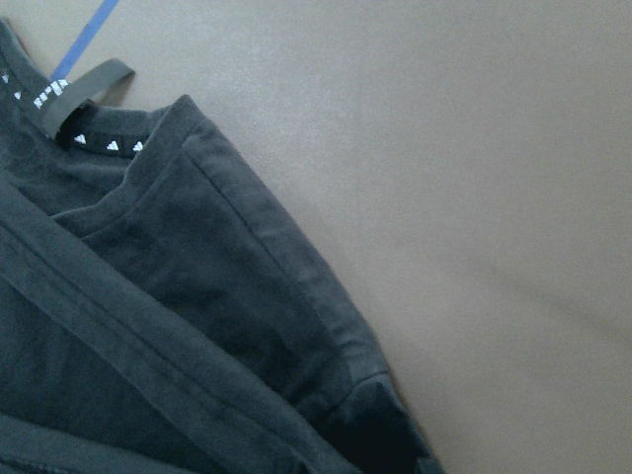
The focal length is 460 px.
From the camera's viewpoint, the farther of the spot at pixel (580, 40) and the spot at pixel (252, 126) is the spot at pixel (252, 126).
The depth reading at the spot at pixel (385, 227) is 18.0 centimetres.
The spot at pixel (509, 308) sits 16.0 centimetres from the camera.
